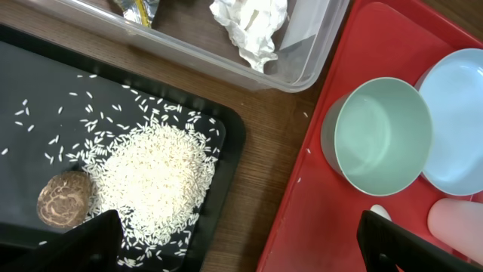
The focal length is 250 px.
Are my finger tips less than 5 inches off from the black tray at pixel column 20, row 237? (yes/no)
no
